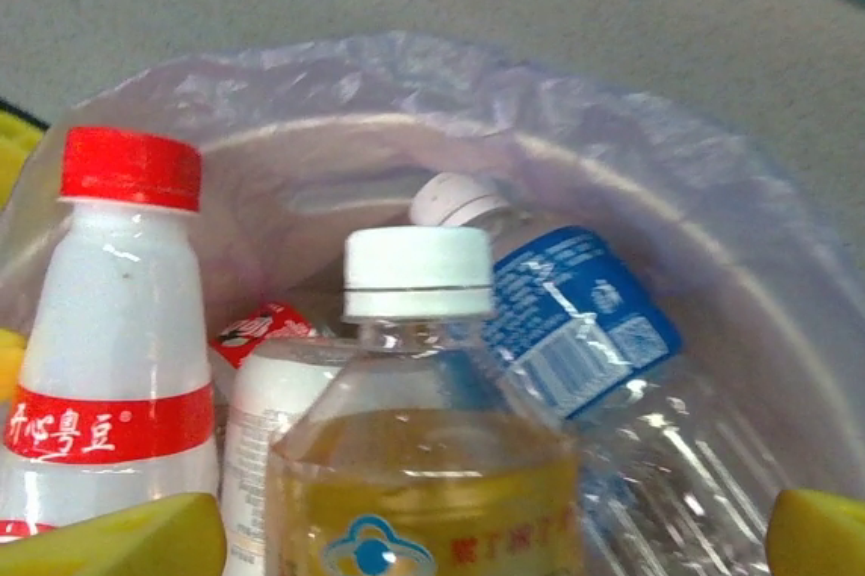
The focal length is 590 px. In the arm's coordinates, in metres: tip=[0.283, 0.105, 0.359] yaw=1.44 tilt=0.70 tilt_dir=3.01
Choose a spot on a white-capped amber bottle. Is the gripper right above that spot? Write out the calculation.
White-capped amber bottle: pixel (422, 463)
Going straight down, the gripper lands at: (494, 515)
Error right in the image: about -0.013 m
Error up in the image: about 0.009 m
Image right, in the arm's axes = (cos(yaw), sin(yaw)) = (cos(1.44), sin(1.44)) = (0.130, 0.991)
Image up, in the arm's axes = (-sin(yaw), cos(yaw)) = (-0.991, 0.130)
Move = error right * image right + error up * image up = -0.013 * (0.130, 0.991) + 0.009 * (-0.991, 0.130) = (-0.011, -0.012) m
Target = tip + move = (0.283, 0.105) + (-0.011, -0.012) = (0.272, 0.093) m
Length of the move = sqrt((-0.011)^2 + (-0.012)^2) = 0.016 m
Lined up (within 0.02 m)? 0.016 < 0.02, so yes
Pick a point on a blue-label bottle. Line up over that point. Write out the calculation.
Blue-label bottle: pixel (584, 321)
Going straight down, the gripper lands at: (494, 515)
Error right in the image: about 0.023 m
Error up in the image: about 0.042 m
Image right, in the arm's axes = (cos(yaw), sin(yaw)) = (cos(1.44), sin(1.44)) = (0.130, 0.991)
Image up, in the arm's axes = (-sin(yaw), cos(yaw)) = (-0.991, 0.130)
Move = error right * image right + error up * image up = 0.023 * (0.130, 0.991) + 0.042 * (-0.991, 0.130) = (-0.039, 0.028) m
Target = tip + move = (0.283, 0.105) + (-0.039, 0.028) = (0.244, 0.133) m
Length of the move = sqrt((-0.039)^2 + 0.028^2) = 0.048 m
Lined up already (within 0.02 m)? 0.048 >= 0.02, so no
